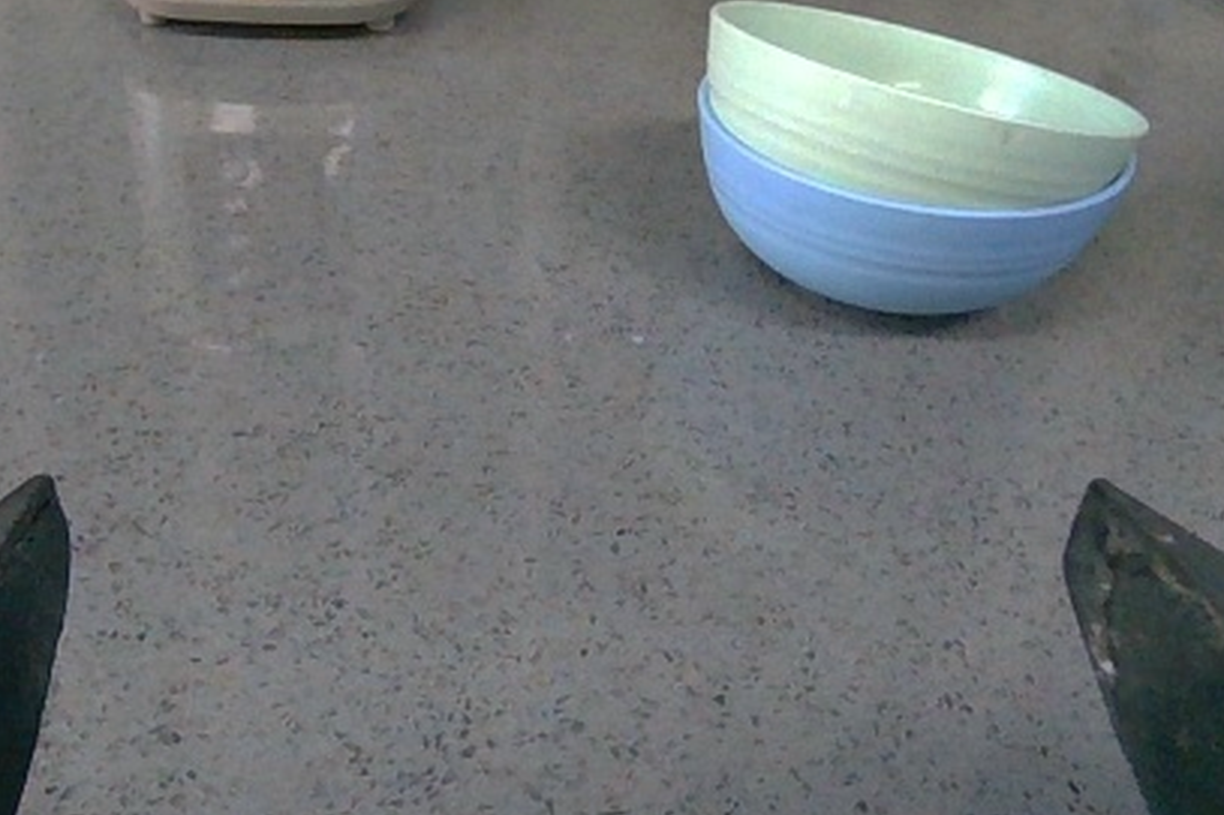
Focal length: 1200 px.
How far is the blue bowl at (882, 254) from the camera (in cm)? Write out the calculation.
True size ~ 11.0 cm
Opposite edges: (710, 182), (1080, 249)
Apparent size = sqrt((1080 - 710)**2 + (249 - 182)**2) = 376 px
Distance from the camera = focal length * true size / apparent size = 1200 * 11.0 / 376 = 35.1 cm
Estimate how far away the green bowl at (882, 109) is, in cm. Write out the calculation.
True size ~ 12.3 cm
Opposite edges: (707, 65), (1121, 169)
Apparent size = sqrt((1121 - 707)**2 + (169 - 65)**2) = 427 px
Distance from the camera = focal length * true size / apparent size = 1200 * 12.3 / 427 = 34.6 cm
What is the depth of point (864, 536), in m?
0.31
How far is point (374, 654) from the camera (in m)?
0.27
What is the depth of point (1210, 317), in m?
0.40
